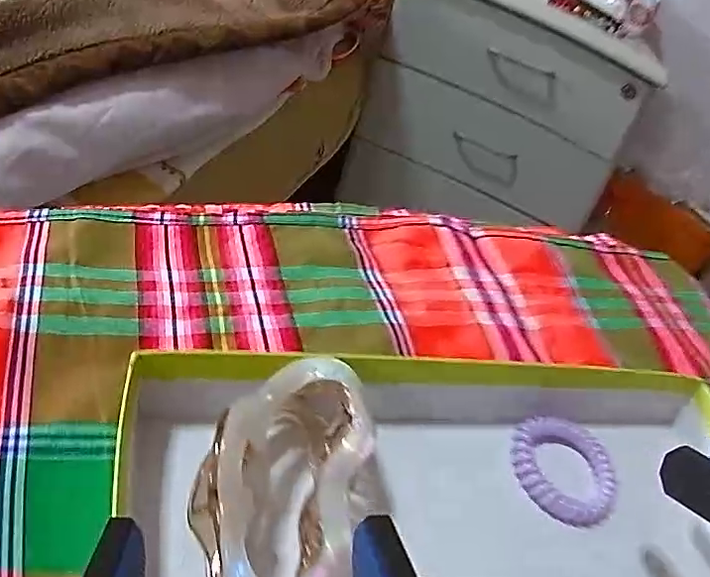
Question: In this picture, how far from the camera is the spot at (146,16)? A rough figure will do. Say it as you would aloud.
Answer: fifty centimetres

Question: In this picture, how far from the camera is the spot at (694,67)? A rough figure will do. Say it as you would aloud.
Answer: one hundred nine centimetres

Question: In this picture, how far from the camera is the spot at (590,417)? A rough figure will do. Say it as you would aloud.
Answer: twenty-seven centimetres

